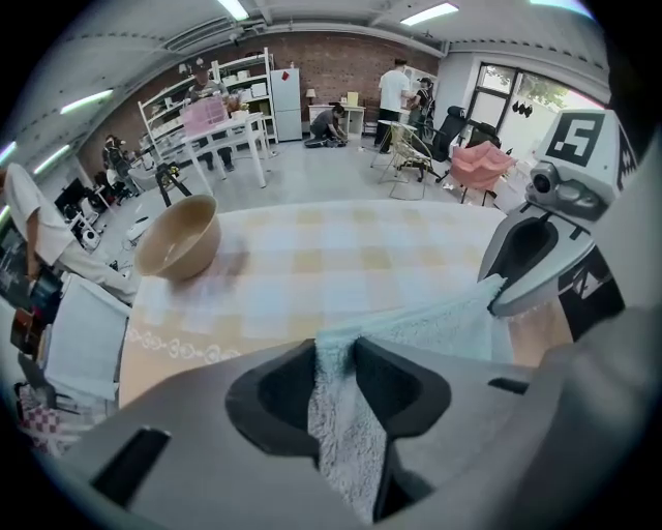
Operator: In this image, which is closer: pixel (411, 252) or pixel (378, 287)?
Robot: Pixel (378, 287).
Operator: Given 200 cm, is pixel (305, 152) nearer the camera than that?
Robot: No.
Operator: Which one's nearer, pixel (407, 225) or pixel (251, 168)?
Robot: Pixel (407, 225).
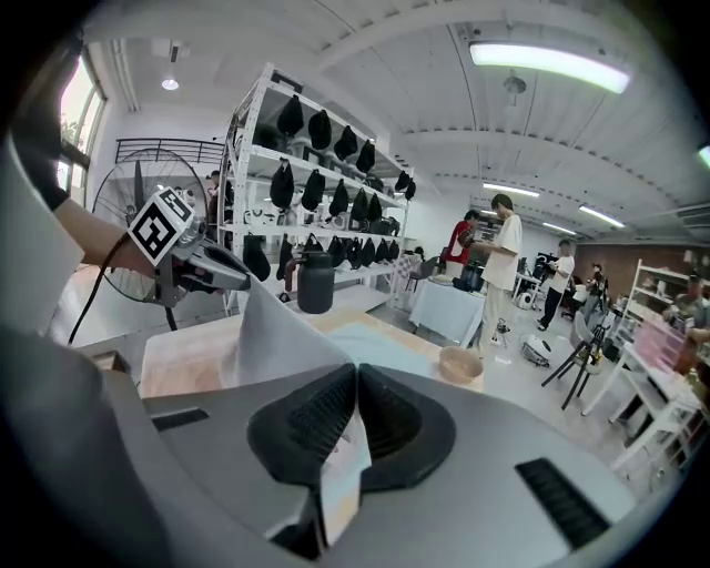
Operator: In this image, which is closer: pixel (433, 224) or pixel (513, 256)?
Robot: Pixel (513, 256).
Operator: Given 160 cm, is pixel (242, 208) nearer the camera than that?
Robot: Yes.
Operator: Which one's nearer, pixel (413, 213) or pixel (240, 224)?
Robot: Pixel (240, 224).
